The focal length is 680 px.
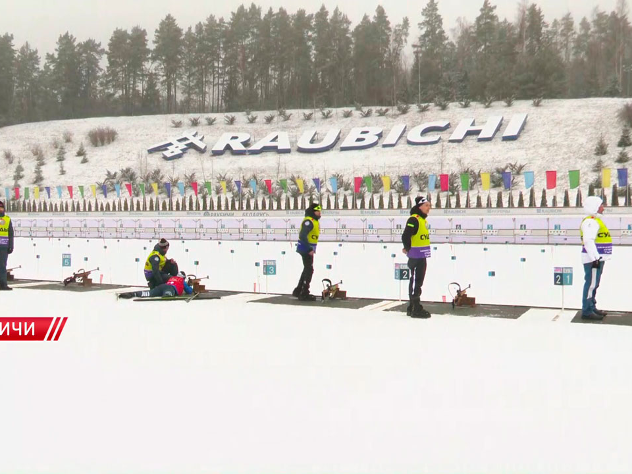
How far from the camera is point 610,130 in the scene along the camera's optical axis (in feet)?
172

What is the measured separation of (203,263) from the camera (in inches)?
802

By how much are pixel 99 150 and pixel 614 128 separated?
147ft

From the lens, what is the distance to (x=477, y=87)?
7059cm

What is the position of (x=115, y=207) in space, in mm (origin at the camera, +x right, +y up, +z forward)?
(-15079, 2204, 50435)

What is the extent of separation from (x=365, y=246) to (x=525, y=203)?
20.7 meters

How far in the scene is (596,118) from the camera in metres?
54.7

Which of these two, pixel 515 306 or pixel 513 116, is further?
pixel 513 116

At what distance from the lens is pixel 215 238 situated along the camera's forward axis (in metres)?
35.7

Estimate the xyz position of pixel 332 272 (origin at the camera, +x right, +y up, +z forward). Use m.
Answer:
(0.44, -0.93, 17.99)

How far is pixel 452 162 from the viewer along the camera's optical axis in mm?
51260

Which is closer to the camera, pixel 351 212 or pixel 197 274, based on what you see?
pixel 197 274

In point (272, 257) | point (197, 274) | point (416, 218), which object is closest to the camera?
point (416, 218)

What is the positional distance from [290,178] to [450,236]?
22.7 metres

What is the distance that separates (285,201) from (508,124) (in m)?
19.8

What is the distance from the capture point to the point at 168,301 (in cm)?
1201

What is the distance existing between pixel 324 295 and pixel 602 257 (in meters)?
4.65

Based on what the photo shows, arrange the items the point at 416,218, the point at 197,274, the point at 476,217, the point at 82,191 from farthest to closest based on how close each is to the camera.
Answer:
the point at 82,191
the point at 476,217
the point at 197,274
the point at 416,218

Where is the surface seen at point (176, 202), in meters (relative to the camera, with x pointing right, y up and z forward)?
(-10.53, 2.60, 50.67)

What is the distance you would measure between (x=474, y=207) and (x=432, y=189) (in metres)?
5.06

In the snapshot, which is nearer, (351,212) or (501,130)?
(351,212)

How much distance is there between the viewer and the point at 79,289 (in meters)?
13.9

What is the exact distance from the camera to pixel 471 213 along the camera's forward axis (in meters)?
37.8
